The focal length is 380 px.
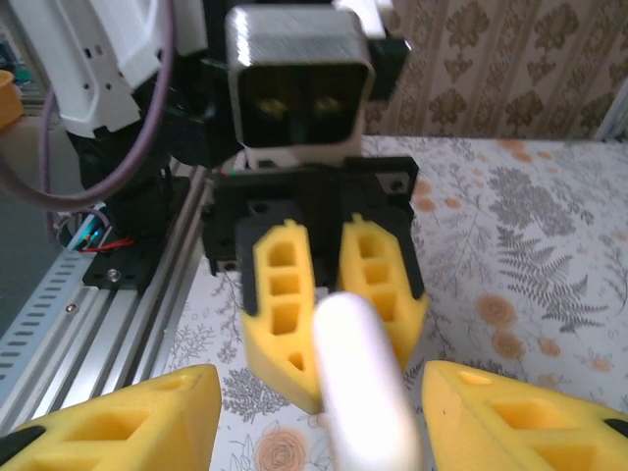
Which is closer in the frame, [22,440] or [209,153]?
[22,440]

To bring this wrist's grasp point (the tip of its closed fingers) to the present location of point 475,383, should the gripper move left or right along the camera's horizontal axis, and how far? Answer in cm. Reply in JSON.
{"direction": "right", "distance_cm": 3.2}

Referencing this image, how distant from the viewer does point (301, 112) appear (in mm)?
128

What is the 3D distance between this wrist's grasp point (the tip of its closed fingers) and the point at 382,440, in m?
0.02

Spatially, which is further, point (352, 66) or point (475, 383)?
point (352, 66)

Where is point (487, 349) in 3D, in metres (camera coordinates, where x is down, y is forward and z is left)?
(0.108, 0.360, -0.161)

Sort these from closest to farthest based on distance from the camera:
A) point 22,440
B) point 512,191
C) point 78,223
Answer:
point 22,440 < point 78,223 < point 512,191

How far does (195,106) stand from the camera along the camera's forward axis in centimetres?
24.9

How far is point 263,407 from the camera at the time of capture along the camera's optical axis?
0.32 m

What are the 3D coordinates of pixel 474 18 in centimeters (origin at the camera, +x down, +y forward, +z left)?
(-34.4, 60.0, -25.0)

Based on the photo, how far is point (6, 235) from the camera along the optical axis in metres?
0.47

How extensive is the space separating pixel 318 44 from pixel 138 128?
328 mm

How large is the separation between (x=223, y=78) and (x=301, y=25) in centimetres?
12.6

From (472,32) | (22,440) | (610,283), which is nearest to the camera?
(22,440)

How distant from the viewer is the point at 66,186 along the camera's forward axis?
53.9 centimetres

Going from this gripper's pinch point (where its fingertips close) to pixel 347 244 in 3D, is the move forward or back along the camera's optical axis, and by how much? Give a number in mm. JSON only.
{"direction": "forward", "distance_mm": 53}

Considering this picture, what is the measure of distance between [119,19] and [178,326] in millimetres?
265

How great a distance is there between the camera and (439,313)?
1.280ft

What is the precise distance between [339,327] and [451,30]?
2.132 feet

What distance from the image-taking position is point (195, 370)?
8.6cm

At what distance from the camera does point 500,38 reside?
2.034 feet

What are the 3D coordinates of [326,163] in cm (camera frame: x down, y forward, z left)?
(-3.3, 17.7, -0.4)

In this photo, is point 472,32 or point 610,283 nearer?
point 610,283

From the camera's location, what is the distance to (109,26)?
24.9cm

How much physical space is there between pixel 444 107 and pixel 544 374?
0.51 m

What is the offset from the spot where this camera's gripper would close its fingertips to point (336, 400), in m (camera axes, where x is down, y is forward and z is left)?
(0.010, 0.011, -0.004)

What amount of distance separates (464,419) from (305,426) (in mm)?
271
